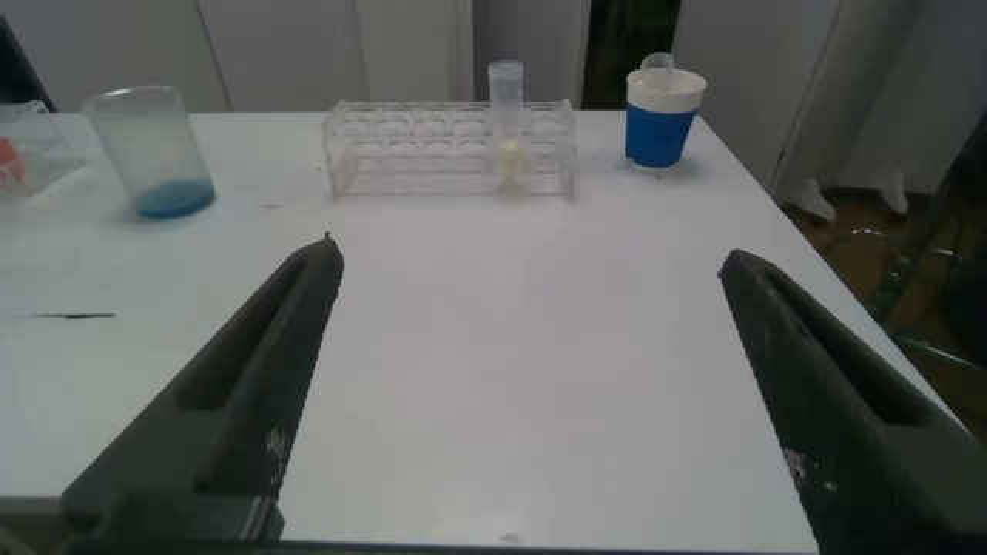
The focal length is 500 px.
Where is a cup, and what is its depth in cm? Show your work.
Pixel: (666, 90)
Opposite edges: (626, 101), (690, 124)
Span in pixels = √((690 − 626)² + (124 − 101)²) = 68 px
True span ≈ 6.8 cm
Depth = focal length × true span / span in pixels = 500 × 6.8 / 68 = 50.0 cm
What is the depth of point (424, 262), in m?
0.416
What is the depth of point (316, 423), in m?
0.296
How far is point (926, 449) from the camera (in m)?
0.069
